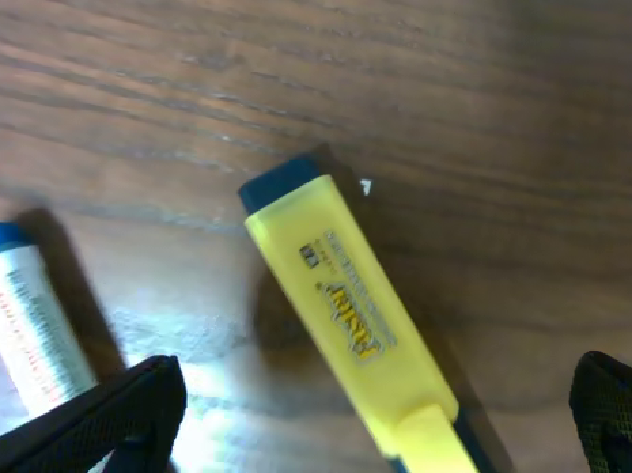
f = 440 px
finger alignment to the yellow highlighter located at (x=336, y=296)	left 0.4 inches; up 0.2 inches
the yellow highlighter located at (x=336, y=296) distance along gripper axis	1.0 inches
